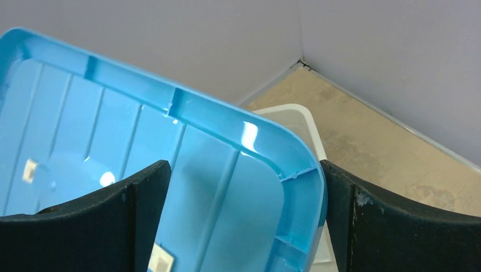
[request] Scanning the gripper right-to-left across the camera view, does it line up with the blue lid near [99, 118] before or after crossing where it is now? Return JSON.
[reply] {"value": "after"}
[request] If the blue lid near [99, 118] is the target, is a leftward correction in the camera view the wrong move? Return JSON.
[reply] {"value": "no"}
